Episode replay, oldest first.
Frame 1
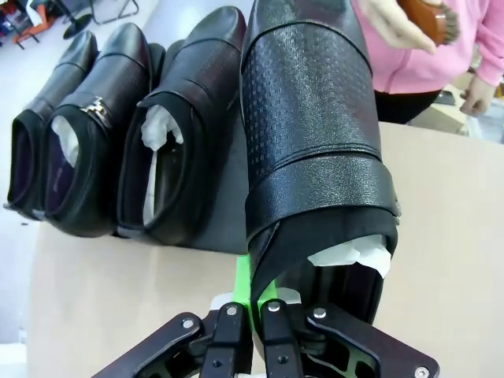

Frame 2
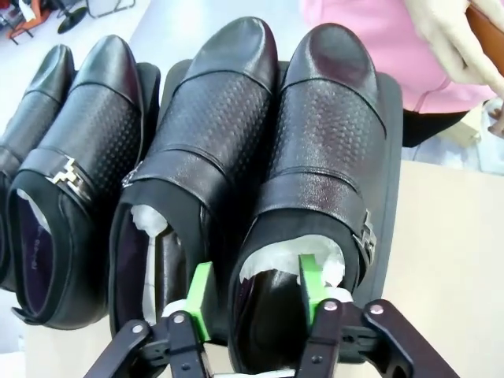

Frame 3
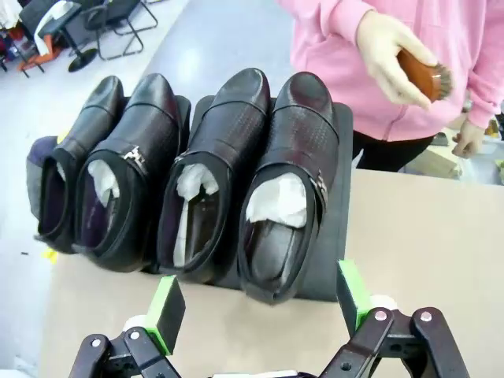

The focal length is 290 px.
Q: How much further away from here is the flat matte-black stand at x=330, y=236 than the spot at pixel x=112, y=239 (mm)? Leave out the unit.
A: 55
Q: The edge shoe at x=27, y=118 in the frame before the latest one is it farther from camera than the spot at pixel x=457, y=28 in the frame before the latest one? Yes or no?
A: Yes.
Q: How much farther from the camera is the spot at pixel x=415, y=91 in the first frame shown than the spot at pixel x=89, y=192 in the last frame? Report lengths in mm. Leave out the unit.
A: 202
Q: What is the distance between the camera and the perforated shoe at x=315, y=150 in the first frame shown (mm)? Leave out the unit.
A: 112
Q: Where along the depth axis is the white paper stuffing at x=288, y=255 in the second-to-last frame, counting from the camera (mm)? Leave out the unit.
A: 132
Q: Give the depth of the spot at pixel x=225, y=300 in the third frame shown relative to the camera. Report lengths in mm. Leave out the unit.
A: 378
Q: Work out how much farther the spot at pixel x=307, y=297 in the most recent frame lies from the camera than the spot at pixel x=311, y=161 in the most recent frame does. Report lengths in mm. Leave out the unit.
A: 54
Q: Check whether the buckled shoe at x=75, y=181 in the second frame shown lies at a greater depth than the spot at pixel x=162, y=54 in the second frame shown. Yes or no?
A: No.
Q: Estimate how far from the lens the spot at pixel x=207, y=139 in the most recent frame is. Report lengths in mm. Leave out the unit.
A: 279
